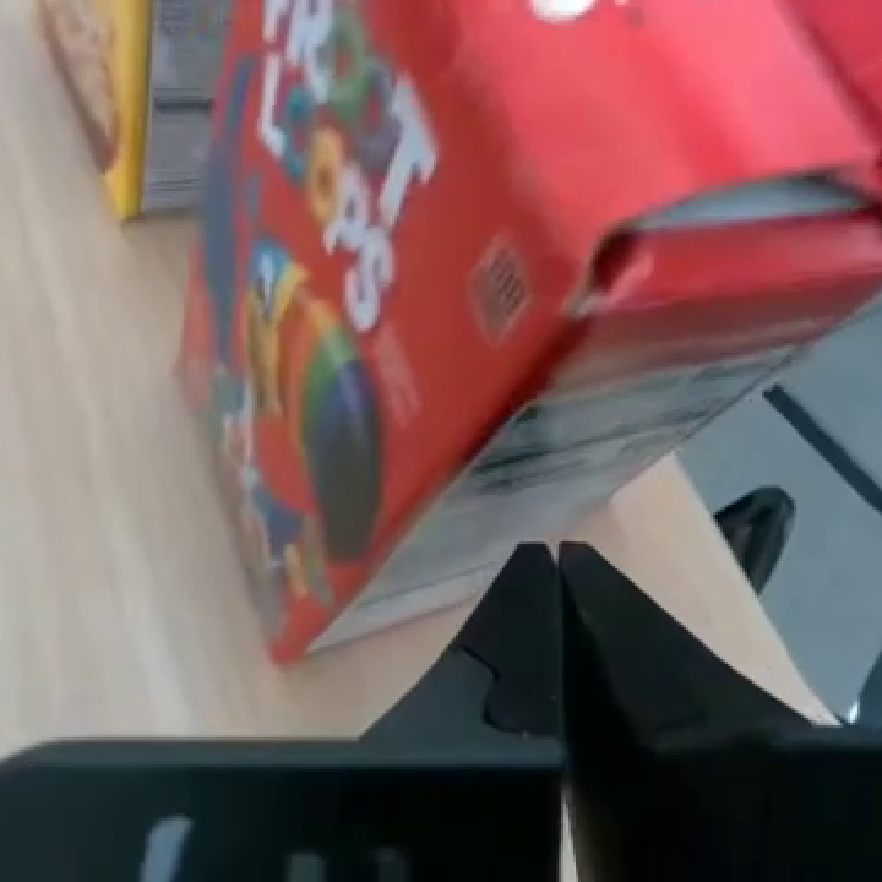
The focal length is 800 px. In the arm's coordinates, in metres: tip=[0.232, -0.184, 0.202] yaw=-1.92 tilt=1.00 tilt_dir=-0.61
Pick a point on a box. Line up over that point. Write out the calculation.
Box: pixel (133, 47)
Going straight down, the gripper lands at: (398, 699)
Offset right in the image ~ -0.074 m
Offset up in the image ~ 0.095 m
Image right, in the arm's axes = (cos(yaw), sin(yaw)) = (cos(-1.92), sin(-1.92)) = (-0.342, -0.940)
Image up, in the arm's axes = (-sin(yaw), cos(yaw)) = (0.940, -0.342)
Move = offset right * image right + offset up * image up = -0.074 * (-0.342, -0.940) + 0.095 * (0.940, -0.342) = (0.115, 0.037) m
New position = tip + move = (0.232, -0.184) + (0.115, 0.037) = (0.347, -0.147) m
Distance to move = sqrt(0.115**2 + 0.037**2) = 0.121 m
Lined up to begin with (within 0.02 m)? 0.121 >= 0.02, so no
